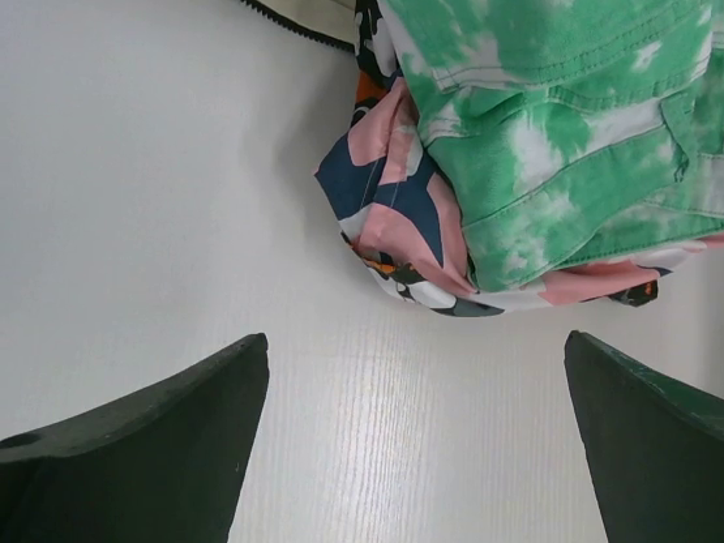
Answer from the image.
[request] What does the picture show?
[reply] Two dark gripper fingers reach over a pale, smooth surface towards a pile of patterned fabric, with a bit of cream cloth and a dark zip at the top.
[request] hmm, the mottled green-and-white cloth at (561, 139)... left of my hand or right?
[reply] Right!
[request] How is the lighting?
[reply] The light is soft and fairly even, with only faint shadows.
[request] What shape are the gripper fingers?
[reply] Tapered, with rounded tips
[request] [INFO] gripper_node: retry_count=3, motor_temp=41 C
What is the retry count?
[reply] 3 retries
